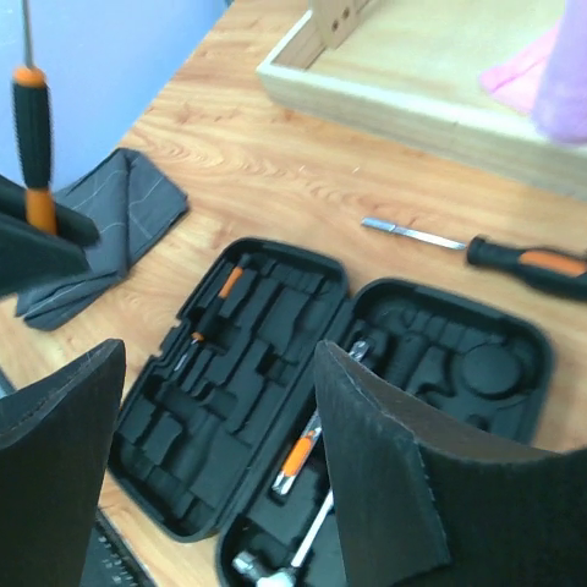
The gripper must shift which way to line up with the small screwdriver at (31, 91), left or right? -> Looks like left.
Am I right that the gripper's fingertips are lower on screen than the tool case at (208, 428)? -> No.
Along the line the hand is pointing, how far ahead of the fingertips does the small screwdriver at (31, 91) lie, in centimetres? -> Approx. 8cm.
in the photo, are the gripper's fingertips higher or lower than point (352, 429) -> The gripper's fingertips are higher in the photo.
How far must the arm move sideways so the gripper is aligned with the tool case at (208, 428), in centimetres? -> Roughly 2cm to the left for the tool case at (208, 428).
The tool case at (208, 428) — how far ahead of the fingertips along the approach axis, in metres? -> Around 0.09m to go.
